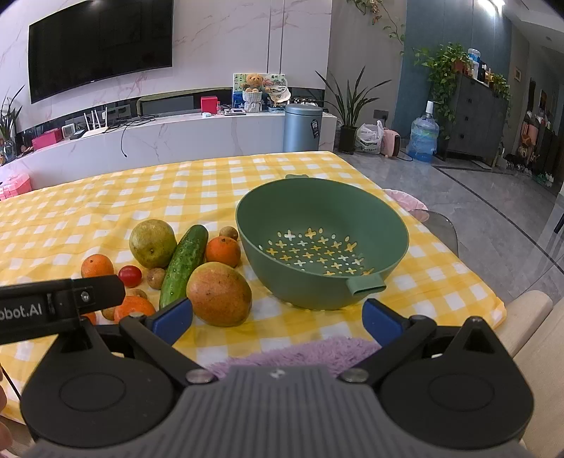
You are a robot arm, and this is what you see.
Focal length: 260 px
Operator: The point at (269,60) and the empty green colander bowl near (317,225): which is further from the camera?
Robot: It's the point at (269,60).
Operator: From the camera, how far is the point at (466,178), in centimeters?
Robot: It's roughly 192.2 cm from the lens.
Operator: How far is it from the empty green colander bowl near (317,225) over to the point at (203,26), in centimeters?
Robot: Just about 184.9 cm.
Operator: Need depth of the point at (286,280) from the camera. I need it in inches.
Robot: 9.4 in from the camera.
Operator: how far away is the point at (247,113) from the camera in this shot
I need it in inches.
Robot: About 67.0 in.
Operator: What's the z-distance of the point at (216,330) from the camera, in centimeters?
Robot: 25.6 cm from the camera.
